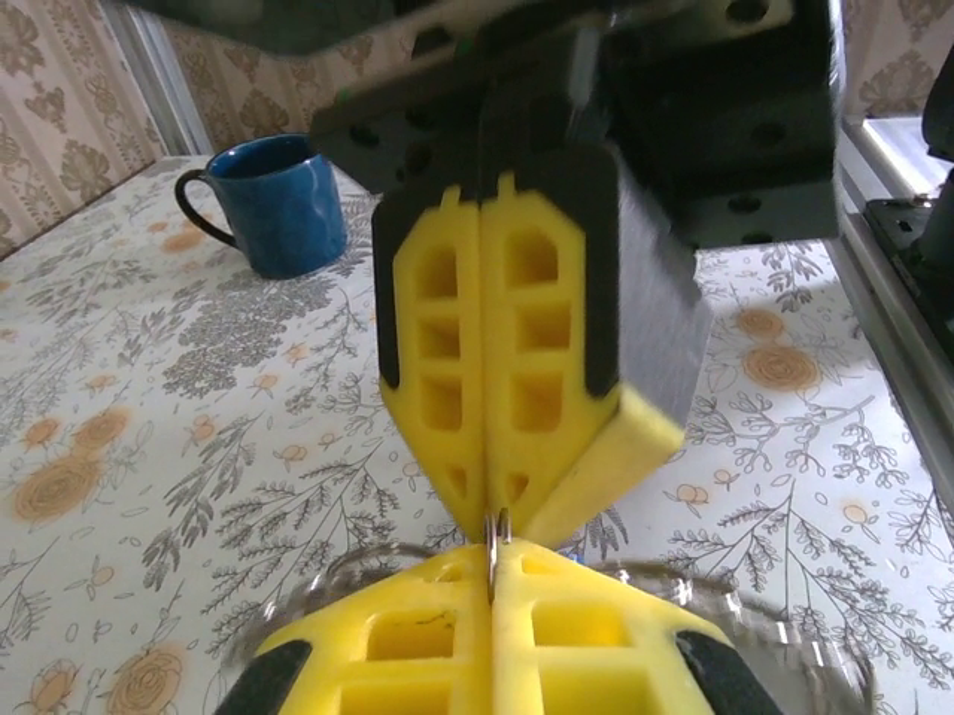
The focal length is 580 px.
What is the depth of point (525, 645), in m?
0.062
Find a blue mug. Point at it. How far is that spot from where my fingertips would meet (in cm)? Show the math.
Where the fingertips would meet: at (493, 570), depth ≈ 9.4 cm
Blue mug: at (276, 189), depth ≈ 40.1 cm
Forward = object depth − fingertip depth = 40.1 − 9.4 = 30.7 cm
Right of the fingertips ≈ -14.4 cm
Down from the fingertips ≈ -15.1 cm
Total distance = √(forward² + right² + down²) = √(30.7² + (-14.4)² + (-15.1)²) = 37.1 cm
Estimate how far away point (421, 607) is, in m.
0.072
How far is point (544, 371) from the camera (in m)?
0.092
